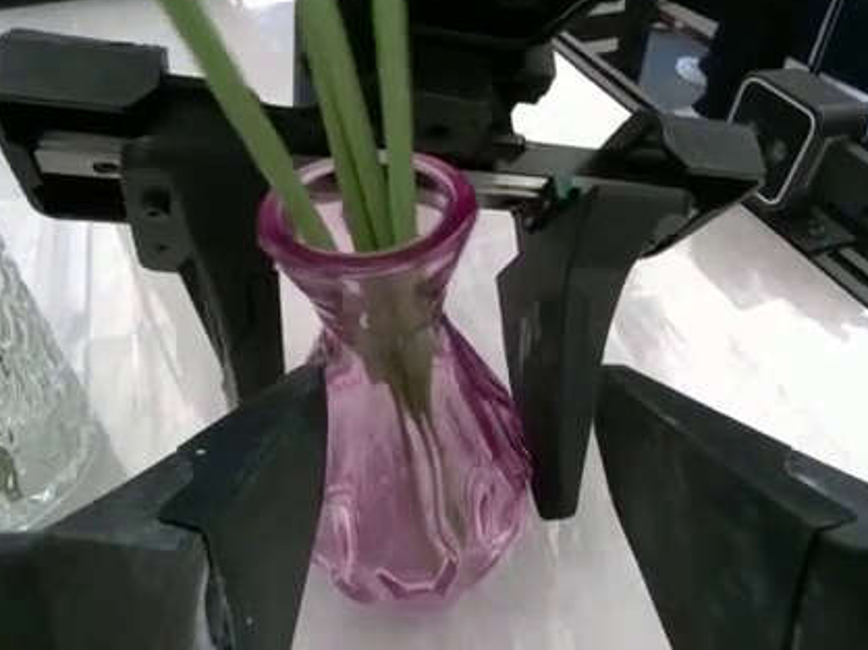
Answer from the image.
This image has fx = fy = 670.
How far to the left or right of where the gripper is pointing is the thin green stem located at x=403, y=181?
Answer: Close to 0.9 cm left.
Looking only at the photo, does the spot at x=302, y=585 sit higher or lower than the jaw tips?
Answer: The spot at x=302, y=585 is lower in the photo.
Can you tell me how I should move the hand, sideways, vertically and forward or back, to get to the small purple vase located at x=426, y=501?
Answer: 0.5 cm left, 3.2 cm down and 1.6 cm forward in the gripper frame.
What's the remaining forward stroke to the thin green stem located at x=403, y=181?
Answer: Approx. 0.9 cm.
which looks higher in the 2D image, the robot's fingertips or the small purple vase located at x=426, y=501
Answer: In the 2D image, the robot's fingertips appear higher than the small purple vase located at x=426, y=501.
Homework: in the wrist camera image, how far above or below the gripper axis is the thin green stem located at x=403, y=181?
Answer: 3.4 cm up in the wrist view.
